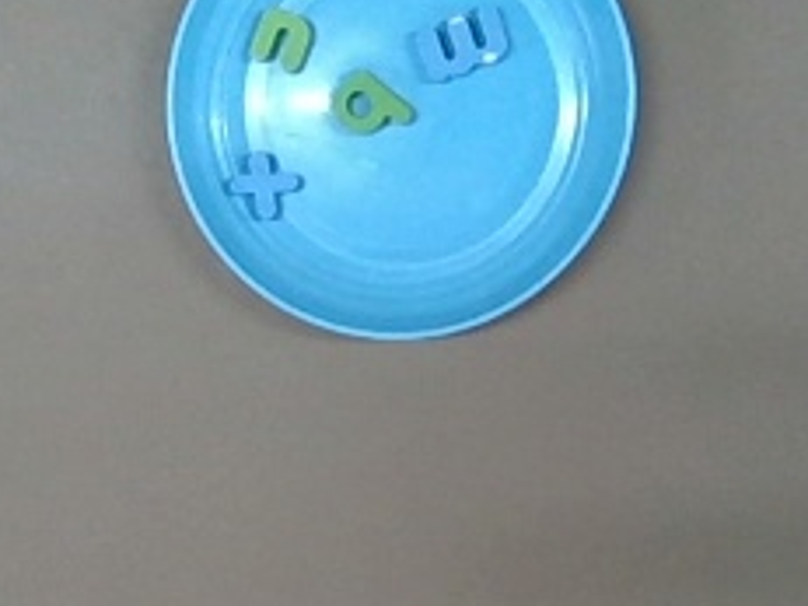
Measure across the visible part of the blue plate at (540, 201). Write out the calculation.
Real size ~ 20.0 cm
Edges: (169, 99), (638, 99)
Size in the image = 638 - 169 = 469 px
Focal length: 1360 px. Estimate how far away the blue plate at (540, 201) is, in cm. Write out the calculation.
Distance from the camera = focal length * real size / size in the image = 1360 * 20.0 / 469 = 58.0 cm
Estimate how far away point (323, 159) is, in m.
0.602
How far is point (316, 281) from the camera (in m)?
0.607
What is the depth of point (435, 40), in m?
0.587
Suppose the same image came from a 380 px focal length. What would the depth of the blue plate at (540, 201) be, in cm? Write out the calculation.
Distance from the camera = focal length * real size / size in the image = 380 * 20.0 / 469 = 16.2 cm
